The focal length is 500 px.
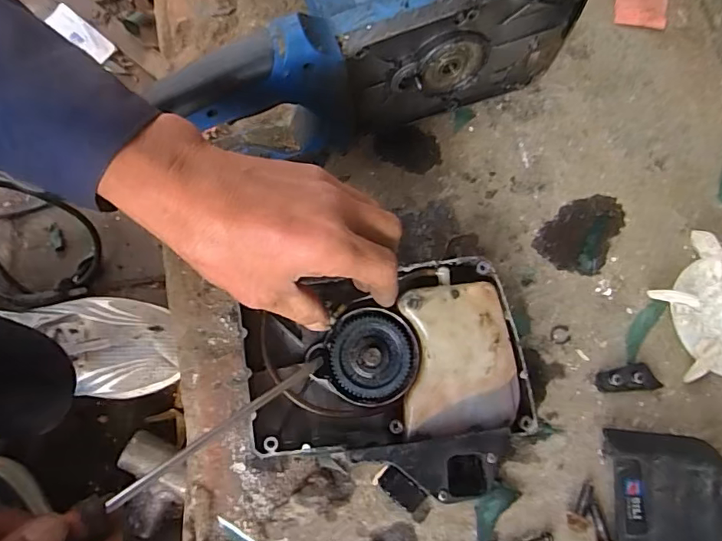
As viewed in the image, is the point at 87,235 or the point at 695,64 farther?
the point at 87,235

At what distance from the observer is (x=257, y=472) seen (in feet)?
1.27

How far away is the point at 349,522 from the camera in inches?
14.24

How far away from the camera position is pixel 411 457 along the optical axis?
33.1 centimetres

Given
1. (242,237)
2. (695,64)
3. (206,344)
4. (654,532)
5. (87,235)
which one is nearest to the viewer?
(242,237)

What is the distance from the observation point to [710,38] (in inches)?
18.65

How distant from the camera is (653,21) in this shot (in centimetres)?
48.6

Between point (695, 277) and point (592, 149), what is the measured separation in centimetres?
13.6

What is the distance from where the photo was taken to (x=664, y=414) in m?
0.39

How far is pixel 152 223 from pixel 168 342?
298 millimetres

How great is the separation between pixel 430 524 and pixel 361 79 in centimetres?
33.0

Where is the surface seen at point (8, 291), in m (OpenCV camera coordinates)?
(-0.392, 0.023, 0.561)

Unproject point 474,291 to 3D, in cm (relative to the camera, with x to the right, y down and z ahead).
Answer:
(7.9, 1.5, 35.4)

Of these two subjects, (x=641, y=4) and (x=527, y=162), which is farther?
(x=641, y=4)

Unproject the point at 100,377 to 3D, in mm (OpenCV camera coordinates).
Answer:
(-257, 106, 498)

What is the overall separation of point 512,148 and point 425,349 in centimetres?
21.3

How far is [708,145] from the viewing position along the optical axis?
0.46 metres

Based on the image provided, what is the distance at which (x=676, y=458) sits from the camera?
1.141 ft

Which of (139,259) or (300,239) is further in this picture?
(139,259)

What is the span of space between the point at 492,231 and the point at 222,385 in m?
0.26

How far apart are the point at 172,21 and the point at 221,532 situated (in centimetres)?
48.6

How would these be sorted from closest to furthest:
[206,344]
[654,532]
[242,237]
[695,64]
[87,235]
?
1. [242,237]
2. [654,532]
3. [206,344]
4. [695,64]
5. [87,235]

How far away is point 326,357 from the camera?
34.5cm
